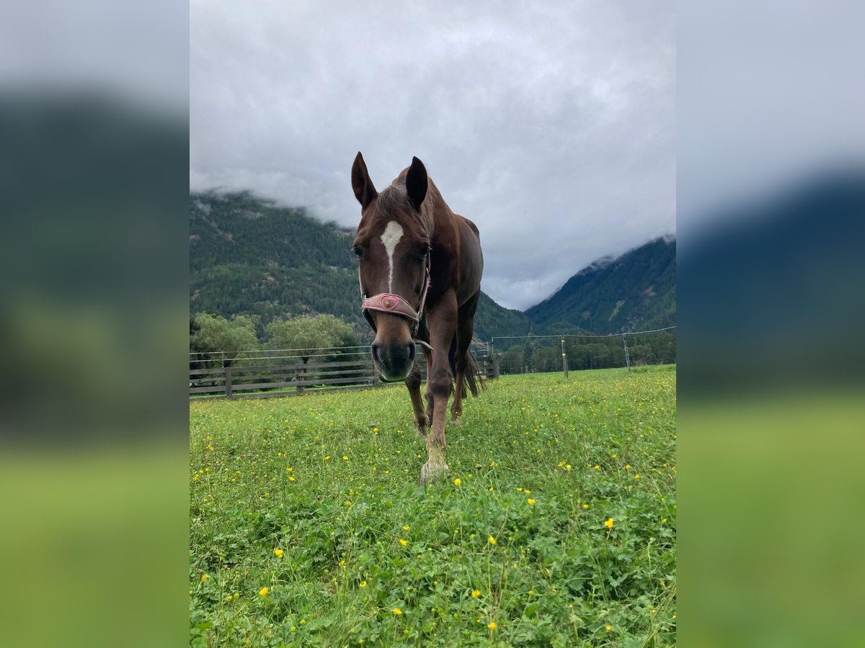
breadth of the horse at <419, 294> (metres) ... 0.6
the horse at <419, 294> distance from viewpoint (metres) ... 2.6
